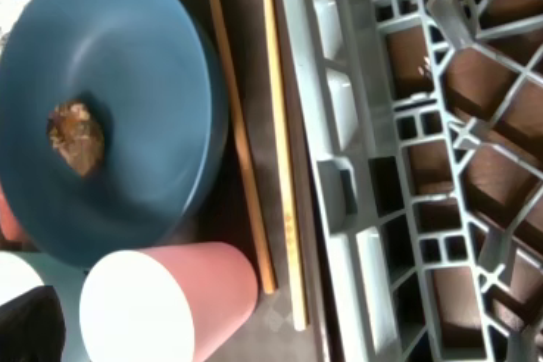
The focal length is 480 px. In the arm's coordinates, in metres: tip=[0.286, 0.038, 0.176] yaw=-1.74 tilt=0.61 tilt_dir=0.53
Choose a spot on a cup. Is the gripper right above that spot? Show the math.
Cup: pixel (167, 296)
Spot straight below the gripper: (447, 221)
Gap right in the picture ≈ -0.125 m
Gap up in the picture ≈ -0.037 m
Picture right, in the arm's axes = (cos(yaw), sin(yaw)) = (cos(-1.74), sin(-1.74)) = (-0.168, -0.986)
Picture up, in the arm's axes = (-sin(yaw), cos(yaw)) = (0.986, -0.168)
Move = gap right · picture right + gap up · picture up = -0.125 · (-0.168, -0.986) + (-0.037) · (0.986, -0.168) = (-0.015, 0.129) m
Target = tip + move = (0.286, 0.038) + (-0.015, 0.129) = (0.271, 0.167) m
Distance to move = √((-0.015)² + 0.129²) = 0.130 m
Lined up (within 0.02 m)? 0.130 ≥ 0.02, so no
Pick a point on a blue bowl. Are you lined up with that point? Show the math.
Blue bowl: pixel (108, 47)
Spot straight below the gripper: (447, 221)
Gap right in the picture ≈ -0.248 m
Gap up in the picture ≈ 0.116 m
Picture right, in the arm's axes = (cos(yaw), sin(yaw)) = (cos(-1.74), sin(-1.74)) = (-0.168, -0.986)
Picture up, in the arm's axes = (-sin(yaw), cos(yaw)) = (0.986, -0.168)
Move = gap right · picture right + gap up · picture up = -0.248 · (-0.168, -0.986) + 0.116 · (0.986, -0.168) = (0.156, 0.225) m
Target = tip + move = (0.286, 0.038) + (0.156, 0.225) = (0.442, 0.263) m
Distance to move = √(0.156² + 0.225²) = 0.274 m
Lined up (within 0.02 m)? 0.274 ≥ 0.02, so no
